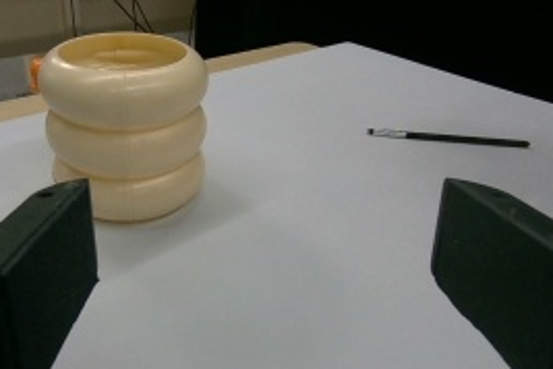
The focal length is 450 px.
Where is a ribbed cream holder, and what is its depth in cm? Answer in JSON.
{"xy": [121, 79], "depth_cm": 24.1}
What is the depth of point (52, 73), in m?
0.250
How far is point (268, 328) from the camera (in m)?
0.226
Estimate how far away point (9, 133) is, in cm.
38.5
